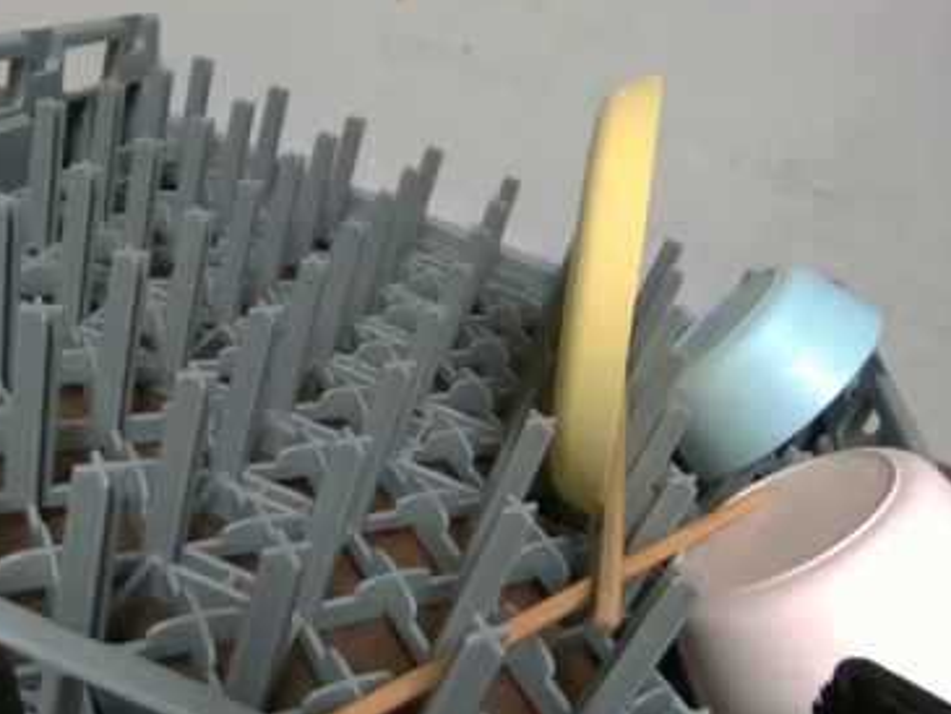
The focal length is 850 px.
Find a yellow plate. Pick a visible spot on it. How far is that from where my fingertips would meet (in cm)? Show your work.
Where the fingertips would meet: at (414, 699), depth: about 9.5 cm
Yellow plate: at (605, 264), depth: about 27.3 cm
Ahead = object depth - fingertip depth = 27.3 - 9.5 = 17.8 cm
Right of the fingertips: about 6.0 cm
Down from the fingertips: about -7.8 cm
Straight-line distance = sqrt(ahead^2 + right^2 + down^2) = sqrt(17.8^2 + 6.0^2 + (-7.8)^2) = 20.3 cm
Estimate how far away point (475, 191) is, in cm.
60.4
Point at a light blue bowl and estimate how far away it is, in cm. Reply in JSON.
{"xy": [785, 342], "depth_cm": 37.7}
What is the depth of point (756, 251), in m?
0.576
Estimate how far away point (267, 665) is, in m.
0.233
